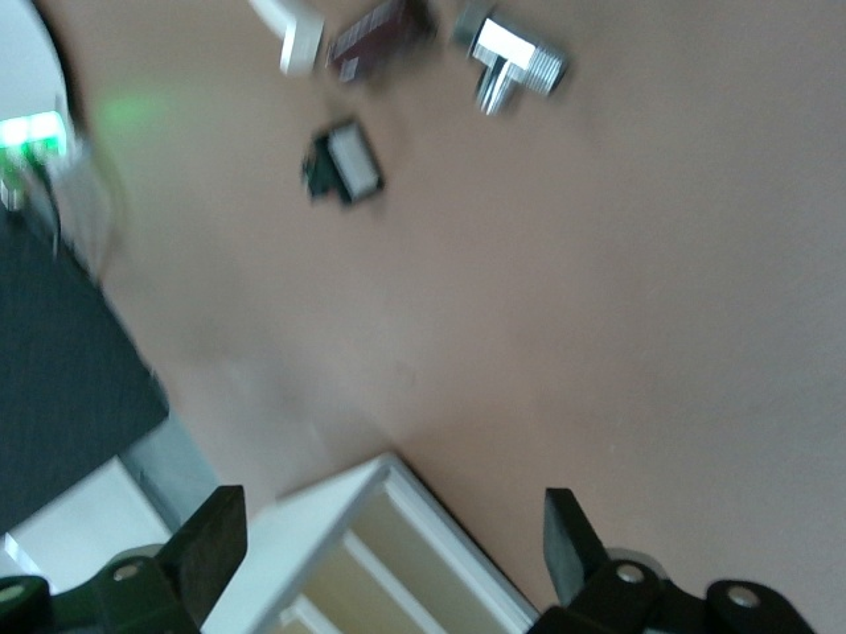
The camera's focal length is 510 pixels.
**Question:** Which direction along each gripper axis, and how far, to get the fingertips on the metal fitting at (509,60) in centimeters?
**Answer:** Right 5.0 cm, up 18.2 cm, forward 10.1 cm

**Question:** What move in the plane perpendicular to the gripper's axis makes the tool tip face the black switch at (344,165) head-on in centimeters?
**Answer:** Left 4.3 cm, up 14.8 cm

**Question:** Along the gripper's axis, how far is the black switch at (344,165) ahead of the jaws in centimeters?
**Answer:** 17.7 cm

